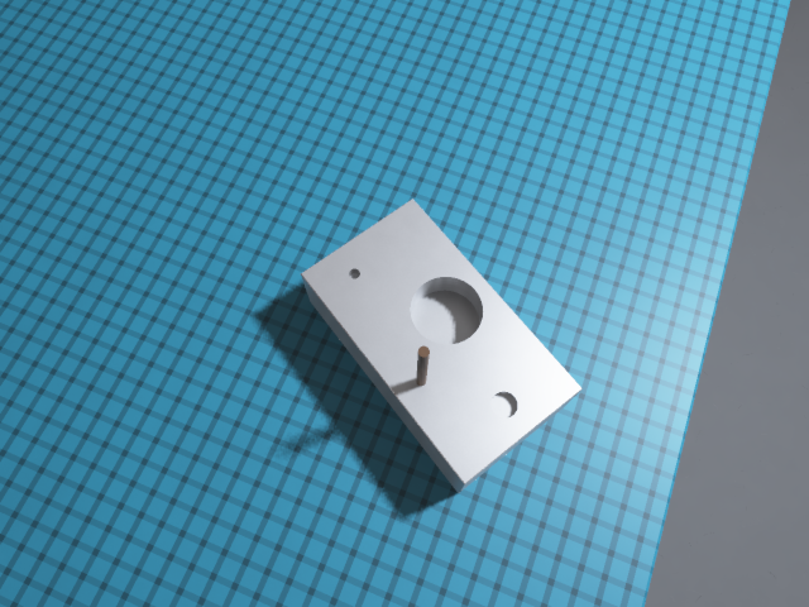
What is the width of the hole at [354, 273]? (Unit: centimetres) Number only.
0.6
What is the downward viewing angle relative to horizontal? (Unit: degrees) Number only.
68
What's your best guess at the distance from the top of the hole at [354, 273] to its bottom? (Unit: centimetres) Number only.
0.5
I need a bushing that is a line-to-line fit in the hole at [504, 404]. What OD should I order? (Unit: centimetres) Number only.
1.4
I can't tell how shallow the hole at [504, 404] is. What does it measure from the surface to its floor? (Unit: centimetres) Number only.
0.5
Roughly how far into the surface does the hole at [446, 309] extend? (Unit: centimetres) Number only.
1.9
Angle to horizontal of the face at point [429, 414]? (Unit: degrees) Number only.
0
